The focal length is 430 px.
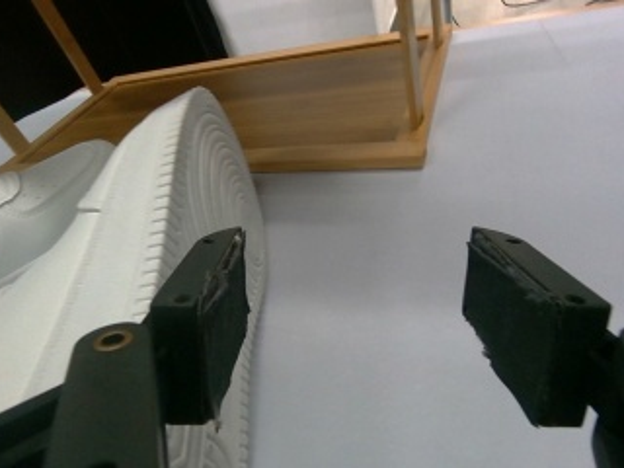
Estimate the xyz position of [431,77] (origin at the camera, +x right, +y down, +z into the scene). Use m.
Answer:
(0.101, -0.133, 0.355)

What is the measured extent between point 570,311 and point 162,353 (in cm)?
6.7

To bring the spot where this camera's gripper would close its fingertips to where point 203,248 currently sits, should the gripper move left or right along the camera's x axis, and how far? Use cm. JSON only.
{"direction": "left", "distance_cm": 3.5}

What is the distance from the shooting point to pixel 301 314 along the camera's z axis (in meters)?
0.227

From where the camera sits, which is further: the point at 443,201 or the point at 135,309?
the point at 443,201

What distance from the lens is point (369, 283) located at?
0.230 meters

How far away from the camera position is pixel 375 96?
0.364 meters

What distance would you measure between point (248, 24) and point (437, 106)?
68.62 inches

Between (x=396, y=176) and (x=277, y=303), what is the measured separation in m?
0.120

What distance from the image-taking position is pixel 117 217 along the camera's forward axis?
15.6 centimetres

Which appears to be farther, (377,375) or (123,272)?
(377,375)

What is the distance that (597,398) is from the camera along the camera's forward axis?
0.214 feet

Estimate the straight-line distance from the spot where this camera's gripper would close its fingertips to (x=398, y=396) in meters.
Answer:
0.098

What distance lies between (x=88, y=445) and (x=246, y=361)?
0.162 m

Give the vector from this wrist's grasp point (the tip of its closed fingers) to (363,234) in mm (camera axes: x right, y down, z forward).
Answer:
(21, -6, 144)

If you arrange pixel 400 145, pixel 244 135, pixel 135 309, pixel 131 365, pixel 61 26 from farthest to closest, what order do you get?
pixel 61 26 > pixel 244 135 > pixel 400 145 > pixel 135 309 > pixel 131 365

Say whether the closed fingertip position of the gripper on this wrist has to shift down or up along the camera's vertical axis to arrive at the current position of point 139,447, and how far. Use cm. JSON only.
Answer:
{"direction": "down", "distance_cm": 1.7}

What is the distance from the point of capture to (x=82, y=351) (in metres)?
0.064

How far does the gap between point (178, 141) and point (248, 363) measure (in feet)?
0.357

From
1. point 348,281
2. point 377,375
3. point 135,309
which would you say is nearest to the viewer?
point 135,309

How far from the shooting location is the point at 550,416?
71mm

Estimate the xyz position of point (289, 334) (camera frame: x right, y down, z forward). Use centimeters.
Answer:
(-1.2, 5.2, 22.0)

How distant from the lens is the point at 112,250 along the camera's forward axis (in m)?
0.147

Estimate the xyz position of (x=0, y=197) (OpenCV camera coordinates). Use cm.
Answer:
(-19.9, -2.3, 27.2)

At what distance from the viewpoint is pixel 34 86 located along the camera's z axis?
3.968 feet

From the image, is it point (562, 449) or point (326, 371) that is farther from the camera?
point (326, 371)

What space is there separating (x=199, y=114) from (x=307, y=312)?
115 millimetres
